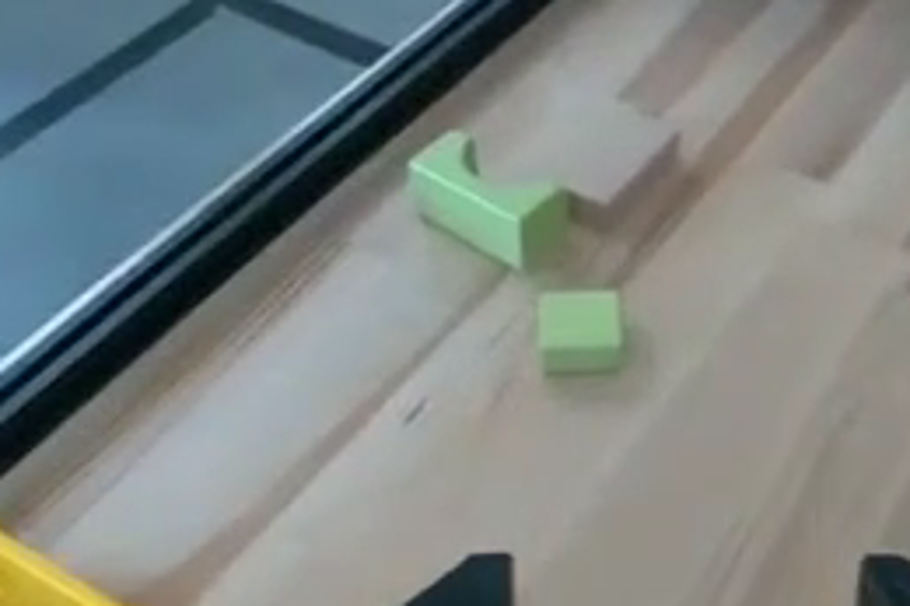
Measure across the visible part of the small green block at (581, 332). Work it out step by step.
Actual size ≈ 3.3 cm
Endpoints: (537, 332), (624, 332)
Size in pixels = 624 − 537 = 87 px
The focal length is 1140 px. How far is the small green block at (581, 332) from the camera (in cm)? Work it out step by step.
Depth = focal length × actual size ÷ size in pixels = 1140 × 3.3 ÷ 87 = 43.2 cm
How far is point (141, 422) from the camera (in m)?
0.421
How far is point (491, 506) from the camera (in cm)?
40.0
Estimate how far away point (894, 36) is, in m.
0.577
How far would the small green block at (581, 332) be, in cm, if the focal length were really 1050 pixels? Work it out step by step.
Depth = focal length × actual size ÷ size in pixels = 1050 × 3.3 ÷ 87 = 39.8 cm
